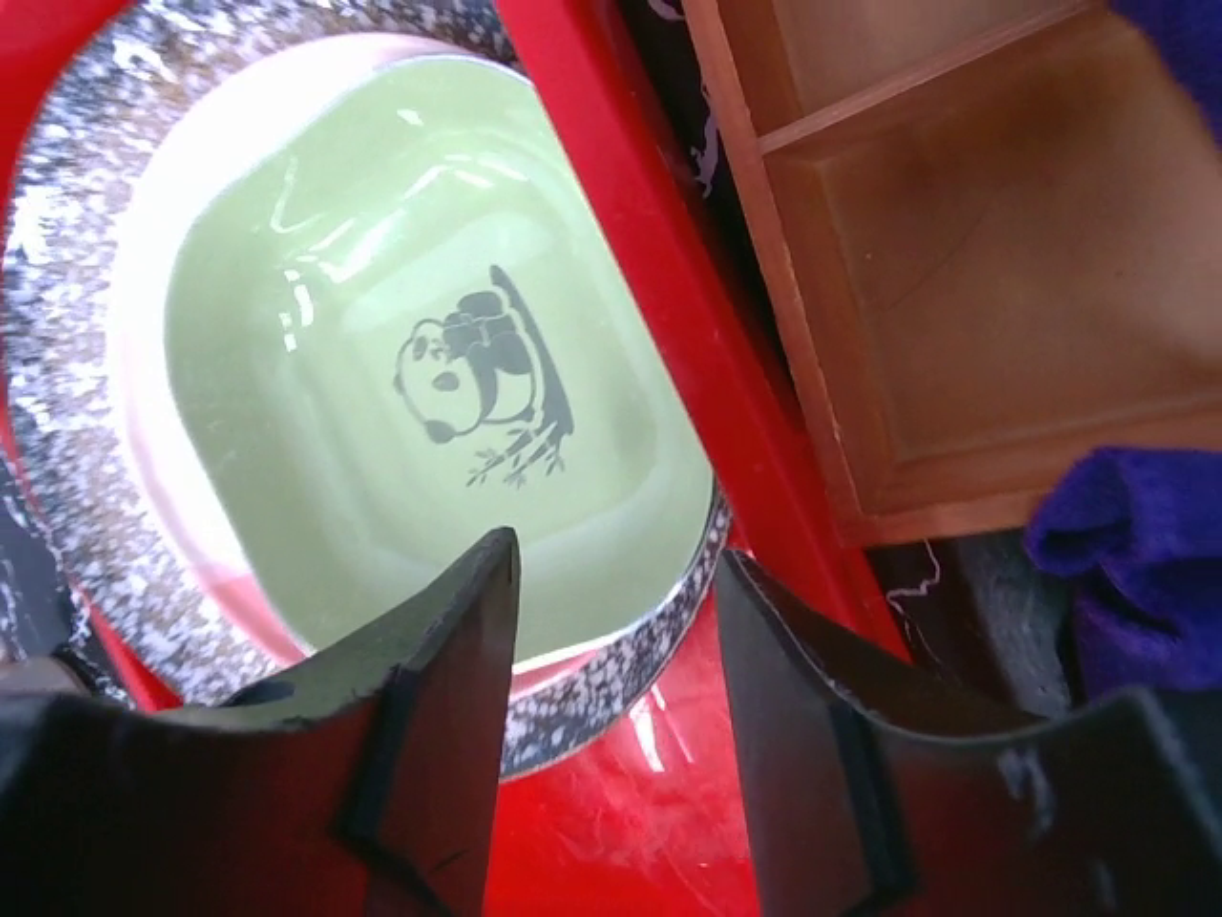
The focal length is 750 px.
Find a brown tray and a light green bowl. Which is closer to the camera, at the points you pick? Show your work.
Brown tray: pixel (982, 182), depth ≈ 17.3 cm
Light green bowl: pixel (413, 362), depth ≈ 22.0 cm
Depths: 17.3 < 22.0
Answer: brown tray
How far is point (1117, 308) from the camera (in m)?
0.167
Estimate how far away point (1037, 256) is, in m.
0.172
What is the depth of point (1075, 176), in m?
0.164
